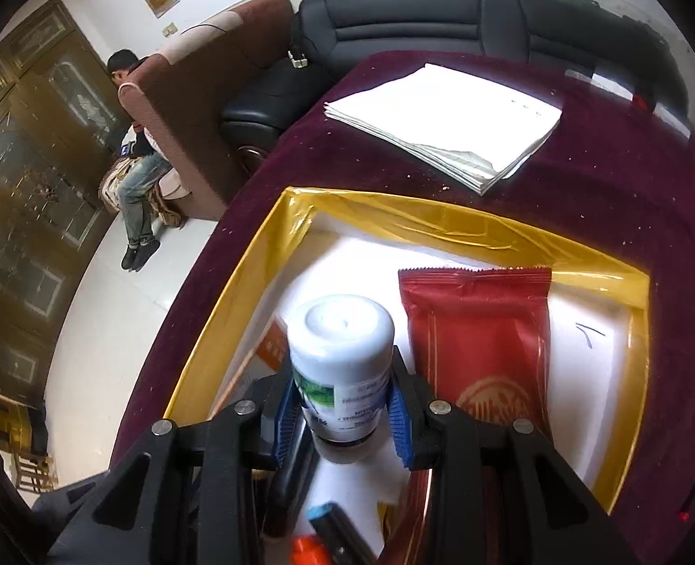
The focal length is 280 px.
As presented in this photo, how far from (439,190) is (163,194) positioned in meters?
1.50

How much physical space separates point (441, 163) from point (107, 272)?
2323 mm

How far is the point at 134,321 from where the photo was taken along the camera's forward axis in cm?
124.9

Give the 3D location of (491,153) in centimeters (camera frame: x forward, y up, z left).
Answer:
(17.8, 9.7, -11.0)

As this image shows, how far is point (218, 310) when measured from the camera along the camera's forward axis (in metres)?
0.14

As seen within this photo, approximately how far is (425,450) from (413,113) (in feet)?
0.84

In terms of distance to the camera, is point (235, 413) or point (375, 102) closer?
point (235, 413)

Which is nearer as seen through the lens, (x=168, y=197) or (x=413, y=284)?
(x=413, y=284)

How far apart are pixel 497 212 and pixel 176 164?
1203mm

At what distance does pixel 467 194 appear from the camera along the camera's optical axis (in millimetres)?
175

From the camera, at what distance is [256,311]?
166 mm

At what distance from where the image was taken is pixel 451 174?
17.7cm

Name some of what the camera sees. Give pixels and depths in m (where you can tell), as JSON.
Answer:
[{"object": "white bottle", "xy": [341, 349], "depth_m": 0.080}, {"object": "red foil packet", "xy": [478, 344], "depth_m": 0.110}, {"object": "dark maroon velvet cloth", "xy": [584, 188]}, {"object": "black leather sofa", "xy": [446, 23]}]

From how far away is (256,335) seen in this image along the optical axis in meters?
0.17

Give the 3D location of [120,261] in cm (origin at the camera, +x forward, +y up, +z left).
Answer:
(155.7, 15.5, 164.5)

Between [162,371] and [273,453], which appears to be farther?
[162,371]

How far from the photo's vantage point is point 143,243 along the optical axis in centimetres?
140.1

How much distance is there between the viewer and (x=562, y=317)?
0.408ft
